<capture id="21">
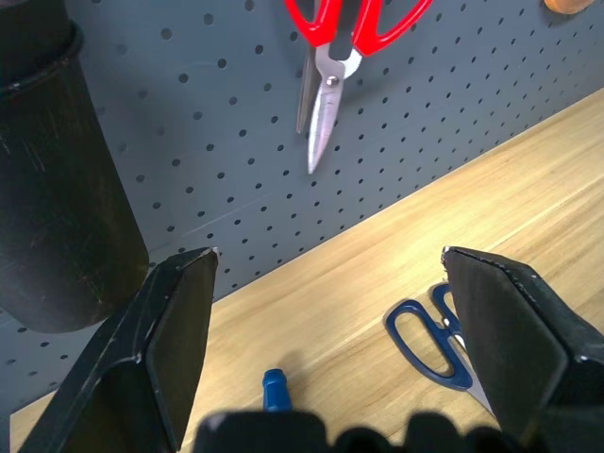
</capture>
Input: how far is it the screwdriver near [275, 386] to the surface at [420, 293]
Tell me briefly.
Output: About 14.7 cm, straight-line.
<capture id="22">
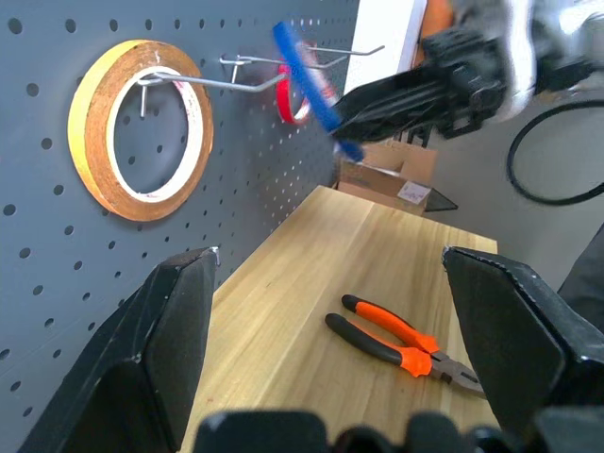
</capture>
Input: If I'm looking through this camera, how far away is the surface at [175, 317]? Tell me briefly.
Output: Depth: 7.3 cm.
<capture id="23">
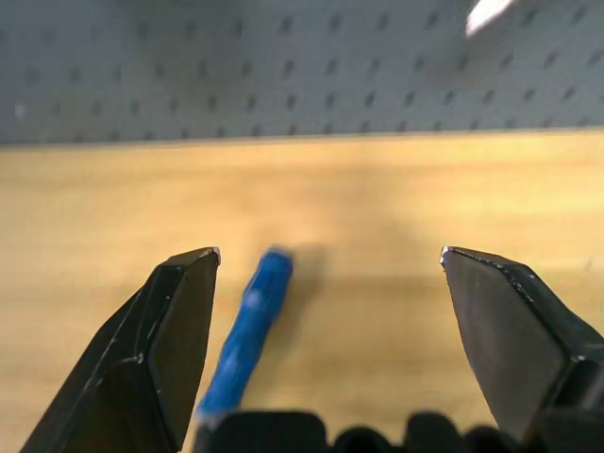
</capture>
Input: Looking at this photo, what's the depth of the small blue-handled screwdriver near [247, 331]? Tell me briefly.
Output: Estimated at 18.2 cm.
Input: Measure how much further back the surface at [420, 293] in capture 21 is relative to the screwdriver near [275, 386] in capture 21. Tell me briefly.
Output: Around 4.5 cm, I think.
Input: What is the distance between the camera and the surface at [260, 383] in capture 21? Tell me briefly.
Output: 29.8 cm from the camera.
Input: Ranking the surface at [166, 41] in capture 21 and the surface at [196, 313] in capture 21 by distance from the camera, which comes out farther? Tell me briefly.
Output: Probably the surface at [166, 41] in capture 21.
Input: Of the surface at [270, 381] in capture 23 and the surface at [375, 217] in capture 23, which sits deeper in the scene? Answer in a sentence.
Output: The more distant is the surface at [375, 217] in capture 23.
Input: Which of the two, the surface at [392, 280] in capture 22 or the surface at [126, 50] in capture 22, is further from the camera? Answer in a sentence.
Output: The farther one is the surface at [392, 280] in capture 22.
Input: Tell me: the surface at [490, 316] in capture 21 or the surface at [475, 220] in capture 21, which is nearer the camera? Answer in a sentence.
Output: The surface at [490, 316] in capture 21 is closer.
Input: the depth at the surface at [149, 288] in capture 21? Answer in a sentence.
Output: The camera is 7.4 cm from the surface at [149, 288] in capture 21.
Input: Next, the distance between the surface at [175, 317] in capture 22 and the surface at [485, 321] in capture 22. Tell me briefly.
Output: roughly 6.8 cm
